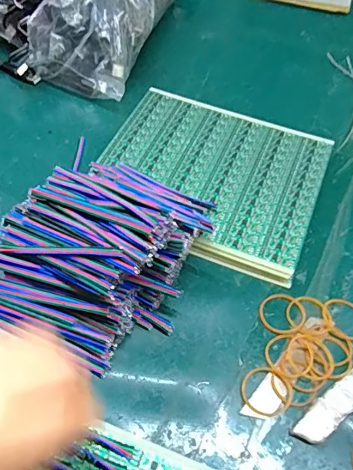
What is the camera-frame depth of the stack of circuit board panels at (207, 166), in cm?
39.3
